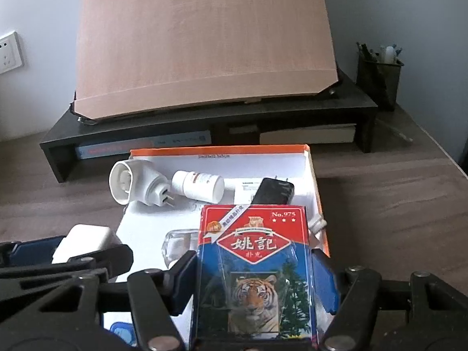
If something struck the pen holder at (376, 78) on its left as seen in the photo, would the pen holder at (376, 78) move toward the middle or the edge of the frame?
the edge
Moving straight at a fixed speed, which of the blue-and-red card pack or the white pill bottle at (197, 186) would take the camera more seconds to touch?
the white pill bottle
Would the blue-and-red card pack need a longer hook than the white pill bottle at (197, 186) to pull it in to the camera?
no
